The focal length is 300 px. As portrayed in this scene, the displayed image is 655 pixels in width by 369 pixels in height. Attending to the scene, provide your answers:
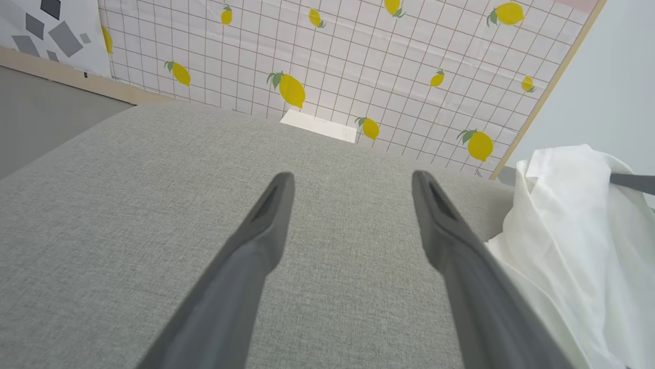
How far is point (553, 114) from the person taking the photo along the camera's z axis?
968 millimetres

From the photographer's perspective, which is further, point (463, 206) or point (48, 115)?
point (48, 115)

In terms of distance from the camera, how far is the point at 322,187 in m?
0.31

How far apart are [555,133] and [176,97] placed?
129.8 cm

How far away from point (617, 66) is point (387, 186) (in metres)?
1.06

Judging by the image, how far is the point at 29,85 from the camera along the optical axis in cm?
97.2

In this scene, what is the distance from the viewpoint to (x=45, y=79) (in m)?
1.00

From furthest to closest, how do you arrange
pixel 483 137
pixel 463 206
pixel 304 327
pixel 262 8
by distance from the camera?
pixel 483 137, pixel 262 8, pixel 463 206, pixel 304 327

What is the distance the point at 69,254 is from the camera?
0.669ft

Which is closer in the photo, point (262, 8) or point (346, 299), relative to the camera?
point (346, 299)

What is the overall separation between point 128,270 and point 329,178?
18.9 centimetres

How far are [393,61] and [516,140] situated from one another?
1.423 feet

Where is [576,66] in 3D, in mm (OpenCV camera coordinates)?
(784, -371, 867)

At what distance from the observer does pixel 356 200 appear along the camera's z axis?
30.0 cm

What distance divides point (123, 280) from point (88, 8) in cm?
100.7

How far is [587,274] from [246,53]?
2.854 ft

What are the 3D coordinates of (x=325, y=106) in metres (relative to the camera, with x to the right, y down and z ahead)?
(-0.008, -0.237, 0.894)

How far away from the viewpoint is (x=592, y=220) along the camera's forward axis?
0.882 feet

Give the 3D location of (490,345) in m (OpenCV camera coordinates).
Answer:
(0.036, 0.036, 0.068)

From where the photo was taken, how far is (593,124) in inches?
38.01

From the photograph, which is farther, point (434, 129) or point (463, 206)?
point (434, 129)

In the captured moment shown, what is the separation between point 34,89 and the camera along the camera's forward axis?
0.96 metres

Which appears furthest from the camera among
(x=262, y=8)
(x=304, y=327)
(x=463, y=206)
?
(x=262, y=8)
